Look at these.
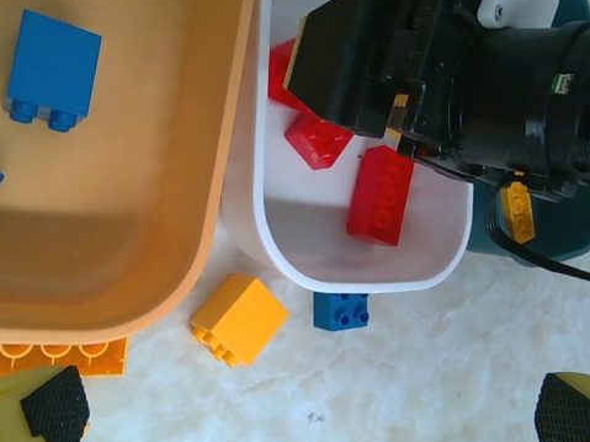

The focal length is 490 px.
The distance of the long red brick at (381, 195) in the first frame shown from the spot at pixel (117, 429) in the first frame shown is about 8.3 in.
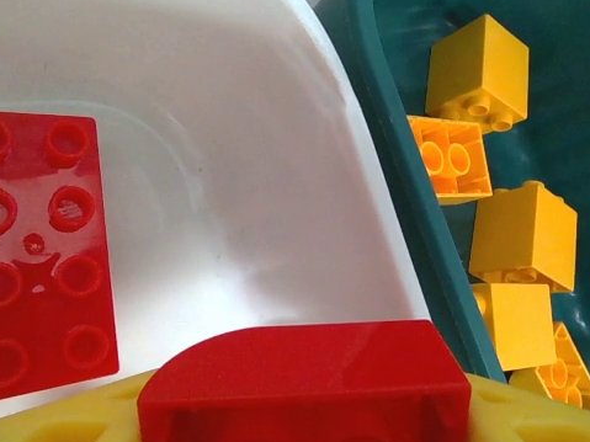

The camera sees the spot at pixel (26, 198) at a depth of 4.3 in.
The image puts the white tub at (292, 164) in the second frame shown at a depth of 5.0 in.
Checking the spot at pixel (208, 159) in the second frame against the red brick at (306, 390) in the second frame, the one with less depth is the red brick at (306, 390) in the second frame.
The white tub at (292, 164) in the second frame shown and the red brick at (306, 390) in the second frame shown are 2.8 in apart.
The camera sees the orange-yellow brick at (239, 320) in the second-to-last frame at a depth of 10.3 in.
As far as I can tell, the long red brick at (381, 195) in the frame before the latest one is 13.0 in from the camera.
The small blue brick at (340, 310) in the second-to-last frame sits 12.3 in from the camera.
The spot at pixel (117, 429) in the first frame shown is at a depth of 10.1 in.
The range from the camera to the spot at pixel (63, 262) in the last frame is 4.3 in.
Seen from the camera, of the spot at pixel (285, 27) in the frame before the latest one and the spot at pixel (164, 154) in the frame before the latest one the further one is the spot at pixel (285, 27) in the frame before the latest one.
